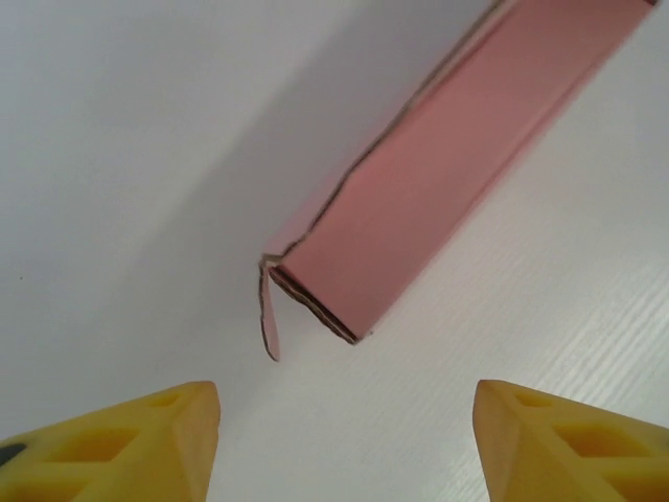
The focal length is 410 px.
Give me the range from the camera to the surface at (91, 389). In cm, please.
23.9cm
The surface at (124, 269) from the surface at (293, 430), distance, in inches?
5.4in
